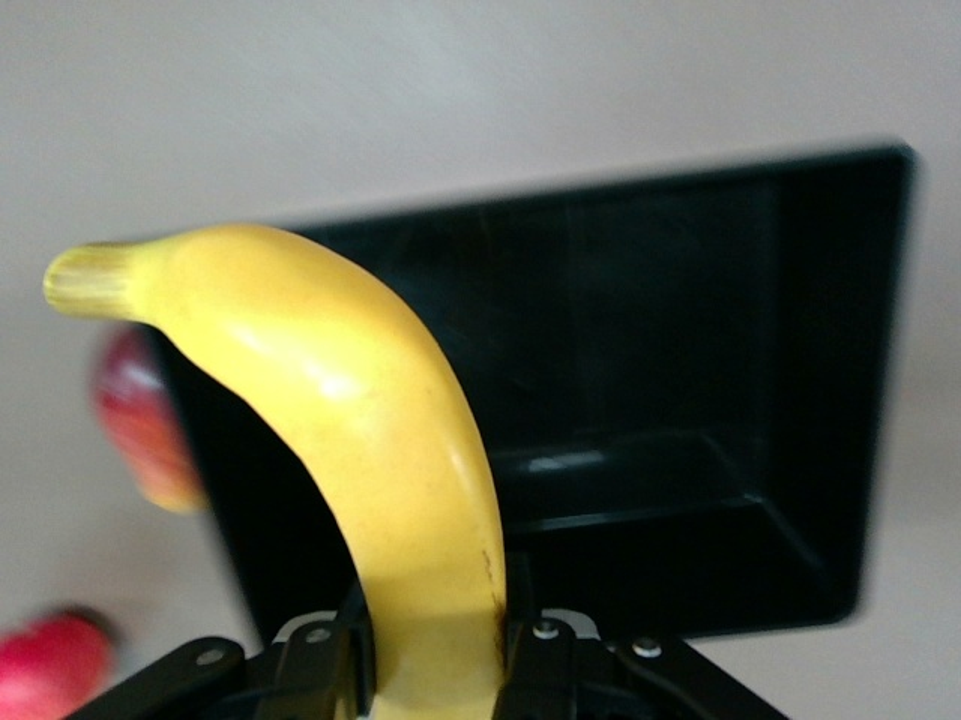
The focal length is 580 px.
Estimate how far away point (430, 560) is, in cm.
12.4
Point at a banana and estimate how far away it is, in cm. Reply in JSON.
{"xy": [362, 435], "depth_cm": 11.4}
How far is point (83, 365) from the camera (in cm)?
35.4
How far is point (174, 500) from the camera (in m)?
0.34
